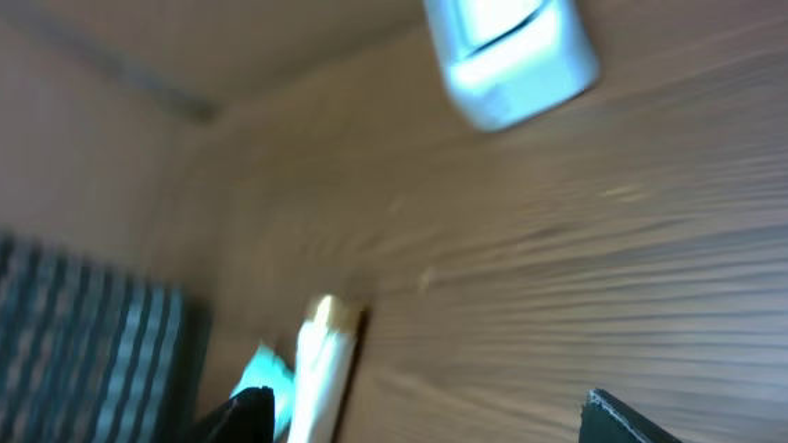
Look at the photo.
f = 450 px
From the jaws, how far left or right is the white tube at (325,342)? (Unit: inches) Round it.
3 inches left
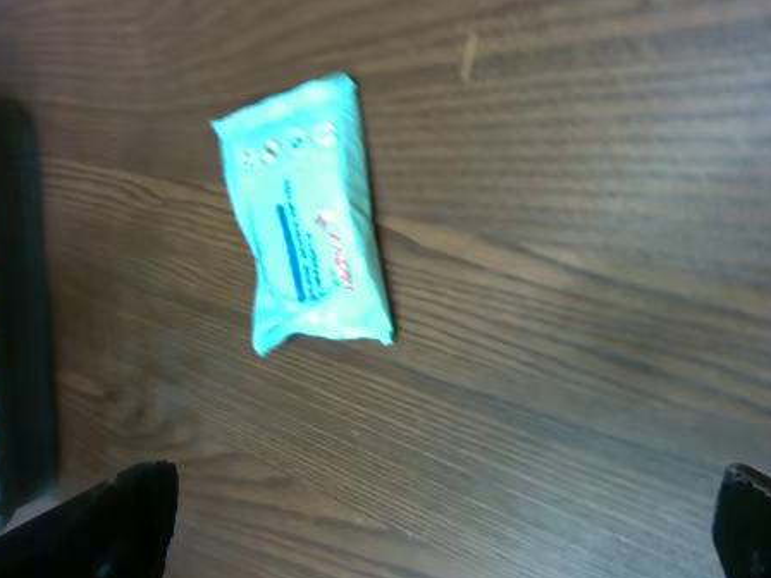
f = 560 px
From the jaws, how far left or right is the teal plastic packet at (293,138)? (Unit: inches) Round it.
3 inches left
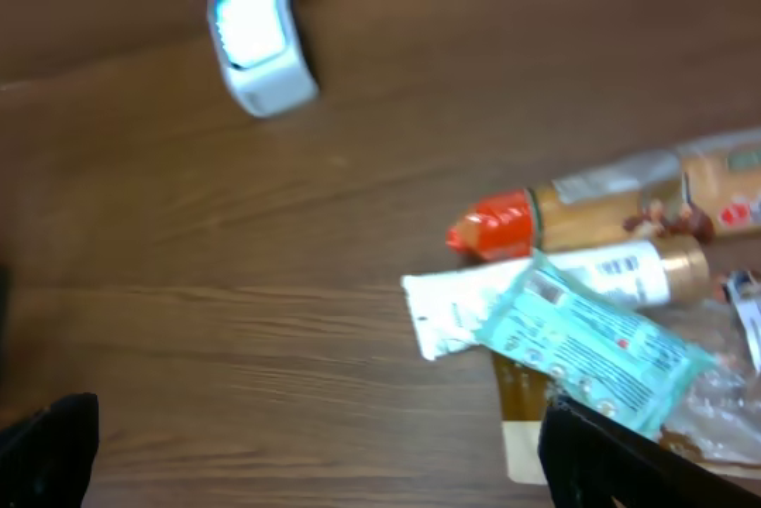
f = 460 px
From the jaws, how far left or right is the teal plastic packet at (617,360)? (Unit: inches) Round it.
8 inches right
